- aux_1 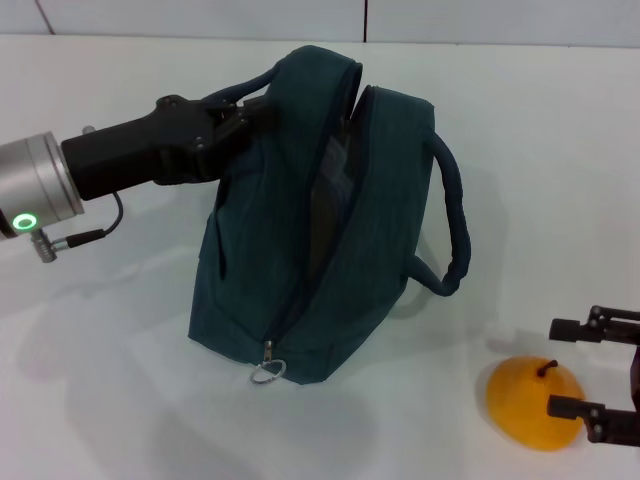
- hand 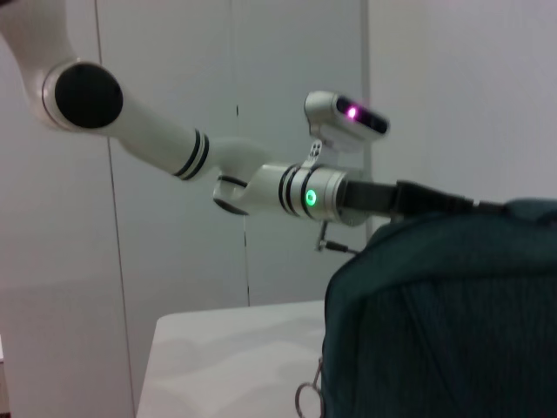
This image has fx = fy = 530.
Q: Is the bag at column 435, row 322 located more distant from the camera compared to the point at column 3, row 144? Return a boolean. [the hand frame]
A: false
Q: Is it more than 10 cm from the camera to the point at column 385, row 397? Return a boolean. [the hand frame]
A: true
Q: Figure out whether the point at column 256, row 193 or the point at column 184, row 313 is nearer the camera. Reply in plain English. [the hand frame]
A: That's the point at column 256, row 193.
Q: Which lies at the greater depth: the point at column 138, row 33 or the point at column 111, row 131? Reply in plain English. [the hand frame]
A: The point at column 138, row 33 is the more distant one.
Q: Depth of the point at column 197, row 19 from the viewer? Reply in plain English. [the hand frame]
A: The camera is 139.6 cm from the point at column 197, row 19.
